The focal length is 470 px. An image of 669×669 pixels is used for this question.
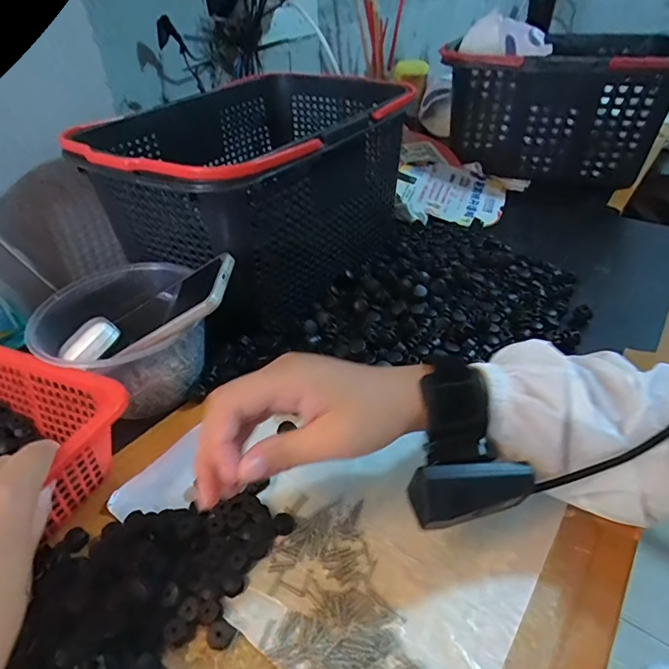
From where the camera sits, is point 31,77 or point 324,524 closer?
point 324,524

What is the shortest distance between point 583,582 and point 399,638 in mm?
121

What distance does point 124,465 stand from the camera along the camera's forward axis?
0.392 meters

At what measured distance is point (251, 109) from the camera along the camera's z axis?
61.8cm

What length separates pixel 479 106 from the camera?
0.707 metres

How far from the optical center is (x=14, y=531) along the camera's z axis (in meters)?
0.217

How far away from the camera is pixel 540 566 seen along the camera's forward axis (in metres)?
0.299

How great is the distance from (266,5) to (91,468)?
2.366 ft

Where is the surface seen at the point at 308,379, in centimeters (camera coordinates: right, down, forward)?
(-1.4, 2.4, 24.9)

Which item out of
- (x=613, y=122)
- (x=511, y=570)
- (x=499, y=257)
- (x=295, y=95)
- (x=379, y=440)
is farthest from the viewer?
(x=613, y=122)

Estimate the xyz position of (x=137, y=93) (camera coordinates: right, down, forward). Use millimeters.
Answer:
(-271, -332, 645)

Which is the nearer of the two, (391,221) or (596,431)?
(596,431)

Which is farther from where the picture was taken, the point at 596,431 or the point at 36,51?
the point at 36,51

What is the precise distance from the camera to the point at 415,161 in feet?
2.479

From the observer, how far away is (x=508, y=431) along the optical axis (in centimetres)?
28.0

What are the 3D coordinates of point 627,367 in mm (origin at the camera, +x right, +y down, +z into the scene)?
(185, 21, 296)

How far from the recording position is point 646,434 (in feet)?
0.917

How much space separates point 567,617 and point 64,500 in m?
0.325

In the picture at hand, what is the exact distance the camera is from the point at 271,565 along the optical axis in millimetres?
304

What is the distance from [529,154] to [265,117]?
41.5 cm

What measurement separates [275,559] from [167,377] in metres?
0.174

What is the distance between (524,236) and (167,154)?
1.575ft

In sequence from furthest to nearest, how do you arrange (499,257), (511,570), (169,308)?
(499,257) > (169,308) > (511,570)
